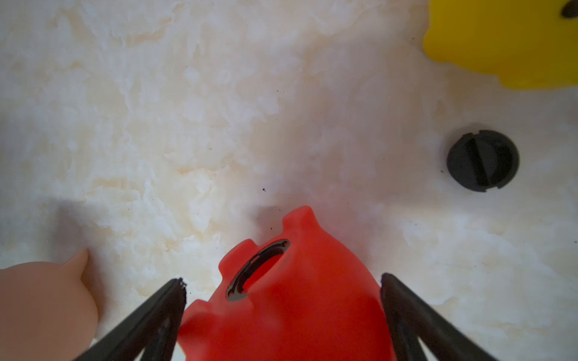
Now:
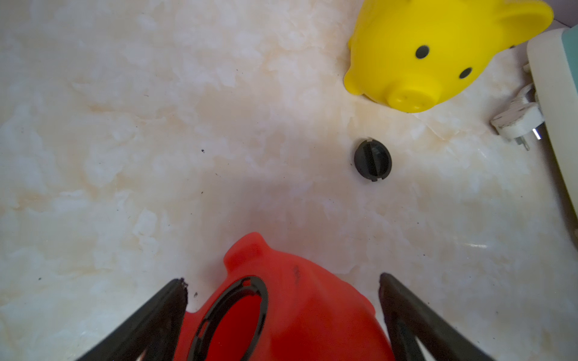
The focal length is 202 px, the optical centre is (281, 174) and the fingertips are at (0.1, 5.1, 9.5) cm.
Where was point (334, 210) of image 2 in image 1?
[418, 234]
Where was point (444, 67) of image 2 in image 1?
out of view
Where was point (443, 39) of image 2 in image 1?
out of view
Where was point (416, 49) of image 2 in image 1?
[562, 6]
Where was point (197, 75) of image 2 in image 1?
[243, 113]
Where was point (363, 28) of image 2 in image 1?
out of view
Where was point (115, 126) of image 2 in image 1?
[198, 182]
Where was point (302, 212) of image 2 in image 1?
[375, 239]
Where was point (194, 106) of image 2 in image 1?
[247, 146]
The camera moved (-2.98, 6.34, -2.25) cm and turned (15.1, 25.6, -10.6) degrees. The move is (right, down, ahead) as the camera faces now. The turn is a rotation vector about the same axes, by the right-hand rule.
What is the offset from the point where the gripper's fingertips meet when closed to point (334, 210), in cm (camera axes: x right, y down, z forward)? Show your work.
Match in image 1: (418, 234)
Lens distortion: small
With the camera's turn undone = (418, 234) rotated by (-15.1, -25.6, 10.6) degrees = (303, 299)
Parallax in y = 299 − 210 = 89 px
Pixels from centre = 299 − 174 = 125 px
Depth = (focal length × move down − pixels from centre × move ahead) / parallax = (202 × 6.34 − 125 × (-2.25)) / 89 = (1280.68 − (-281.25)) / 89 = 1561.93 / 89 = 17.5 cm
Right of the camera = (x − centre x) × depth / focal length = (334 − 281) × 17.5 / 202 = 4.6 cm
Down from the camera = (y − centre y) × depth / focal length = (210 − 174) × 17.5 / 202 = 3.1 cm
From the fingertips = (right, down, depth) − fingertips = (4.6, 3.1, 17.5) − (0.1, 5.1, 9.5) = (4.5, -2.0, 8.0) cm
Between the fingers? no
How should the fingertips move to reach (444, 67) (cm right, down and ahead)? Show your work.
Match in image 1: out of view, so can't triangulate
Estimated depth ≈ 13.8 cm
Right of the camera ≈ 11.2 cm
Down from the camera ≈ -6.8 cm
From the fingertips = (right, down, depth) − fingertips = (11.2, -6.8, 13.8) − (0.1, 5.1, 9.5) = (11.1, -11.9, 4.3) cm
Between the fingers? no
